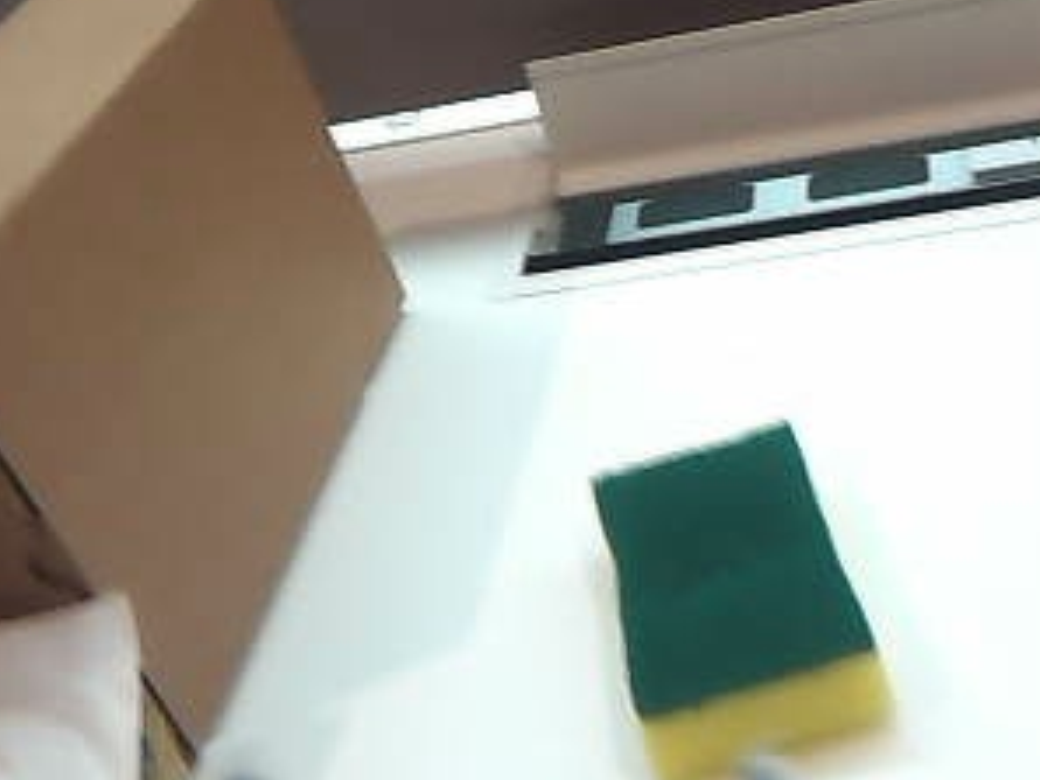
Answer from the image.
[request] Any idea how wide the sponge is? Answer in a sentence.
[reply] I'd put it at 6.8 cm.
